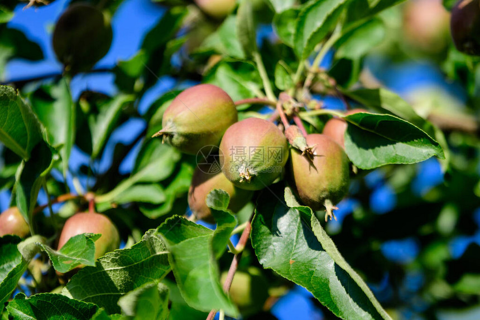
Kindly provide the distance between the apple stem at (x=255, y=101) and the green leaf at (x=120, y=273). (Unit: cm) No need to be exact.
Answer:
11
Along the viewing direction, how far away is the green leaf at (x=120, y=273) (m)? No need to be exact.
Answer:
0.30
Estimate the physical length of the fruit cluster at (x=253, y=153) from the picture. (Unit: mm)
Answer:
87
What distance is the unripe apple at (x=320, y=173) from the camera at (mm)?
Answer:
303
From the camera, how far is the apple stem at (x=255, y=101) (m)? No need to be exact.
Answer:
0.36
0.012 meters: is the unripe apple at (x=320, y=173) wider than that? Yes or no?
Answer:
yes
